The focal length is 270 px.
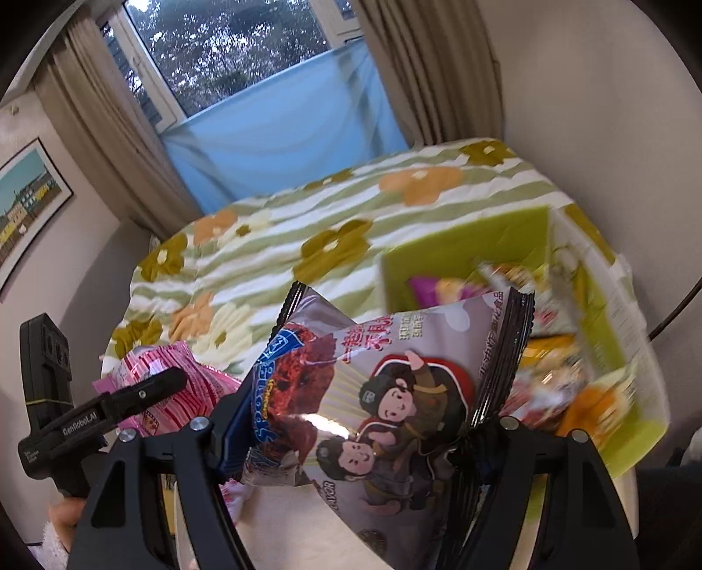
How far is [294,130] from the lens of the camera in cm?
119.7

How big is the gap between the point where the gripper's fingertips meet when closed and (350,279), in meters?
0.597

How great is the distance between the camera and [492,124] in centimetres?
100.6

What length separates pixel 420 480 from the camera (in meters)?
0.067

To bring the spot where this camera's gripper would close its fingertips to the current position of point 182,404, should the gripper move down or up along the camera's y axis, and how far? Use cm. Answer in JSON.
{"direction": "down", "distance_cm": 4.0}

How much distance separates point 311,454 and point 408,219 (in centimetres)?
81.4

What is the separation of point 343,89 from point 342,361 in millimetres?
1449

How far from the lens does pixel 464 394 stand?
73 millimetres

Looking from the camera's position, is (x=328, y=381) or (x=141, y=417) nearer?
(x=328, y=381)

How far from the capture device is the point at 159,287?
3.243ft

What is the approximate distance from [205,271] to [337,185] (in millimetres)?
672

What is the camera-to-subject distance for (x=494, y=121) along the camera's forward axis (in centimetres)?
98.8

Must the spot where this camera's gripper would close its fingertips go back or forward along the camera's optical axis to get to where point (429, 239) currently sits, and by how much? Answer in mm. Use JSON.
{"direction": "forward", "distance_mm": 183}

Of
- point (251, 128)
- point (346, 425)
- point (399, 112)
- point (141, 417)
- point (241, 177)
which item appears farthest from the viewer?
point (241, 177)

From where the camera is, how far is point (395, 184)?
34.48 inches

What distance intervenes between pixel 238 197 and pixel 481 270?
1529 mm

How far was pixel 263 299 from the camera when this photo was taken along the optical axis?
32.38 inches

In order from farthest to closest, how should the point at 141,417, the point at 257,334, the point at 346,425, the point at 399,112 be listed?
the point at 399,112, the point at 257,334, the point at 141,417, the point at 346,425

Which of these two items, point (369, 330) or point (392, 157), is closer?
point (369, 330)

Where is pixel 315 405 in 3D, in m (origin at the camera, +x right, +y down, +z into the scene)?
(-0.010, 0.030, 0.071)

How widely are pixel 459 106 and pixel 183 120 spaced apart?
146.7cm

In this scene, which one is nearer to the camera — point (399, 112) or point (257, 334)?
point (257, 334)

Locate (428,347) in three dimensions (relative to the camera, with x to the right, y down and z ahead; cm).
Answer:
(2.2, 1.4, 7.5)

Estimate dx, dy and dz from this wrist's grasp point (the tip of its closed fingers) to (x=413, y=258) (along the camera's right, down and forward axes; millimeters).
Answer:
(73, -88, 195)

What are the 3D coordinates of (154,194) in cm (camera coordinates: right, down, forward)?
(-109.3, -57.8, 110.8)

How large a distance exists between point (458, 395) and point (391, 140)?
4.977ft

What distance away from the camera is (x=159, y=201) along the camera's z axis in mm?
1148
